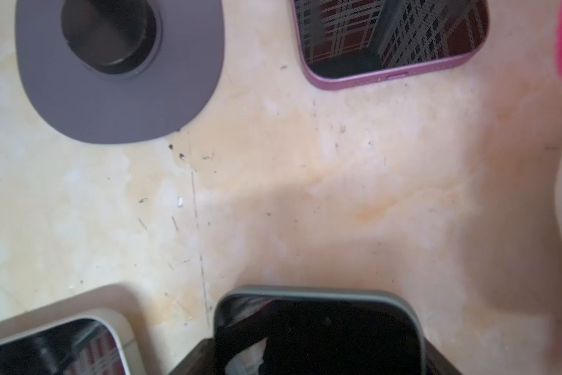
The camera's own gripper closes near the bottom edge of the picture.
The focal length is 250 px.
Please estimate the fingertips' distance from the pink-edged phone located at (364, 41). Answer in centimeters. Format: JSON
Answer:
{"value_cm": 11.8}
